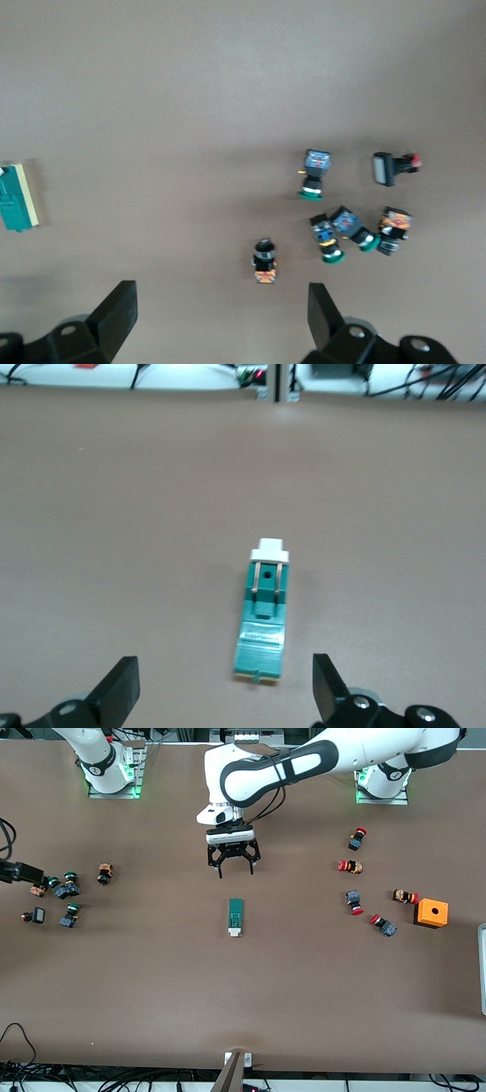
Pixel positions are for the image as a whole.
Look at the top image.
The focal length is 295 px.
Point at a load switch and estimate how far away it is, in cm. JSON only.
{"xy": [16, 199], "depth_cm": 52.0}
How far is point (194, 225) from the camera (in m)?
0.530
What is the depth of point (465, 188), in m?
0.465
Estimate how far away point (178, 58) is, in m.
0.459
